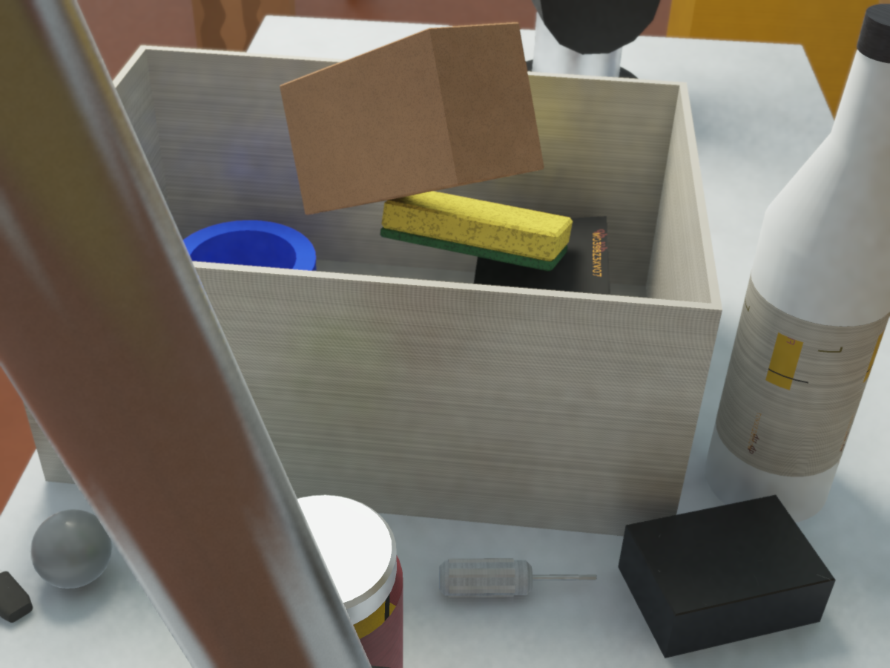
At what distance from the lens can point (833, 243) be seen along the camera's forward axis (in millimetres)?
547

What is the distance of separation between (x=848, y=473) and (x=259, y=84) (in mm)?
474

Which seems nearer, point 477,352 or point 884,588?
point 477,352

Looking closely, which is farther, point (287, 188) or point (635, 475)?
point (287, 188)

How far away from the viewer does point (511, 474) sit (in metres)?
0.630

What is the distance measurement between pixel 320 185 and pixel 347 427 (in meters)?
0.159

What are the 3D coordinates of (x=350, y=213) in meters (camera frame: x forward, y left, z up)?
(0.836, 0.072, 0.091)

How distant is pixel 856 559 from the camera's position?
0.642m

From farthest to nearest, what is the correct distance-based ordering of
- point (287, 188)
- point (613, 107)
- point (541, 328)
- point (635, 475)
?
1. point (287, 188)
2. point (613, 107)
3. point (635, 475)
4. point (541, 328)

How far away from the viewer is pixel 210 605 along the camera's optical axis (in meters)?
0.282

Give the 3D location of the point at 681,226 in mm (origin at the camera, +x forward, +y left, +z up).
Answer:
(681, -146, 66)

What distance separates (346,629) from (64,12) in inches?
7.84

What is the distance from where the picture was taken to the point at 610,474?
2.040ft

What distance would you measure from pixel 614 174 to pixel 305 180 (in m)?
0.232

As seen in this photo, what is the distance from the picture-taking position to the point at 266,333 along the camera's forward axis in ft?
1.918

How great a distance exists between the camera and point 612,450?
2.003ft

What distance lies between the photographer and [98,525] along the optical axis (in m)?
0.602

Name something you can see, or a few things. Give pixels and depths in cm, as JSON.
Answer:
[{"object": "bottle", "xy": [813, 305], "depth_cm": 56.6}, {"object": "ball", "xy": [70, 548], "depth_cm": 58.6}]
